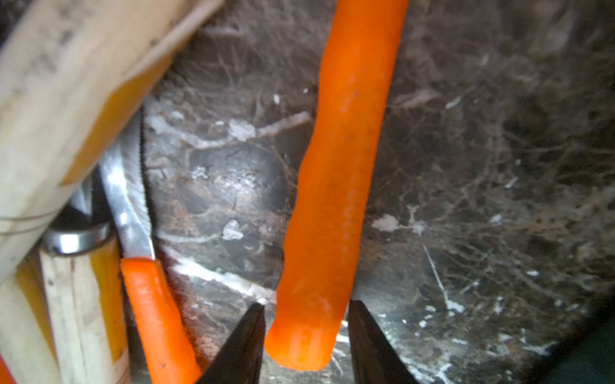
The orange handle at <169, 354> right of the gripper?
no
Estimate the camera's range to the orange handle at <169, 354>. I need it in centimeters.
10.7 cm
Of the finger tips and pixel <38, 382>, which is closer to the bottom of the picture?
pixel <38, 382>
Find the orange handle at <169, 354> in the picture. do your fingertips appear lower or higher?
higher
